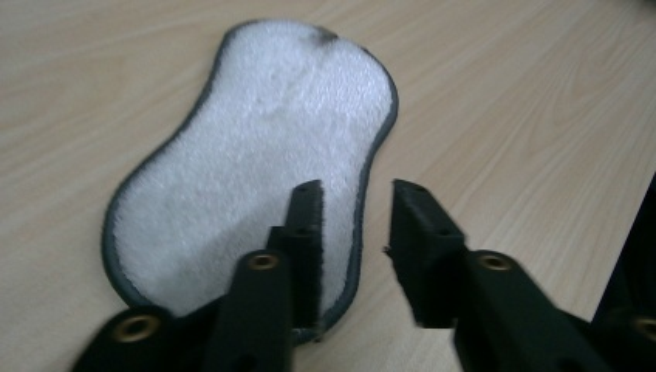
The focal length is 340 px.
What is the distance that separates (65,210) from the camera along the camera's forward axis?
0.133 metres

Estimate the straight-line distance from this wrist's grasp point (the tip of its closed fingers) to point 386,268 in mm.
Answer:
52

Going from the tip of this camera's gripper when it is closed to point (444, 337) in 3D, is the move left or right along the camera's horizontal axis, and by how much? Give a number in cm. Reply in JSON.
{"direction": "right", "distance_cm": 4.1}

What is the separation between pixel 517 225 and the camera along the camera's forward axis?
0.590 feet

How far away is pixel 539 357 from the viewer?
0.155ft

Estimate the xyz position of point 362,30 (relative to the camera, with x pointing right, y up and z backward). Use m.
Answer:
(0.023, 0.104, -0.223)

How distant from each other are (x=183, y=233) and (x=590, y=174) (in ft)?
0.784

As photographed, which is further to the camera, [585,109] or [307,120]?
[585,109]

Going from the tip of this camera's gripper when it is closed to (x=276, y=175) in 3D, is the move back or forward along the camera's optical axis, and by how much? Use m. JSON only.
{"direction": "forward", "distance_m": 0.046}

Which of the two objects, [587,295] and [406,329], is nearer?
[406,329]

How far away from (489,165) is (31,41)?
9.76 inches

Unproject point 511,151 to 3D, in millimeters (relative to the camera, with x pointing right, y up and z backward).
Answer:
(112, 21, -204)

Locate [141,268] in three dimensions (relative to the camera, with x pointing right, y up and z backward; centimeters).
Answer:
(-7.3, -3.2, -13.0)

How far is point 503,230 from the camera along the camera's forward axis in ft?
0.579

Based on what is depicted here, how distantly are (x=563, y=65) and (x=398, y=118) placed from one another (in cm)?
16.5

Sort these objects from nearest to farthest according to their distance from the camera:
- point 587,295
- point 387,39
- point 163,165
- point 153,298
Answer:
point 153,298 < point 163,165 < point 587,295 < point 387,39

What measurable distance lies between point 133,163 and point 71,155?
0.025 meters

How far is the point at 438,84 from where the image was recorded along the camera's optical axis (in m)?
0.216

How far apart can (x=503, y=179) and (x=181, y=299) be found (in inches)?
6.94

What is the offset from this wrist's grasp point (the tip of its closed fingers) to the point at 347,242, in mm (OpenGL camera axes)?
(-1, -18, -36)

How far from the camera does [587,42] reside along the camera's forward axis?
28.0 centimetres

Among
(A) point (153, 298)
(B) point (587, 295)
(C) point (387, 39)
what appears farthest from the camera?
(C) point (387, 39)

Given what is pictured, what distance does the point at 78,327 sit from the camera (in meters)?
0.117

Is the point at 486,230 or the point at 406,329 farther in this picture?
the point at 486,230

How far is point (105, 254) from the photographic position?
0.420 ft

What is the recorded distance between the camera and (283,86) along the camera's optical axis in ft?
0.560

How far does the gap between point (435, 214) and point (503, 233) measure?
0.379 ft
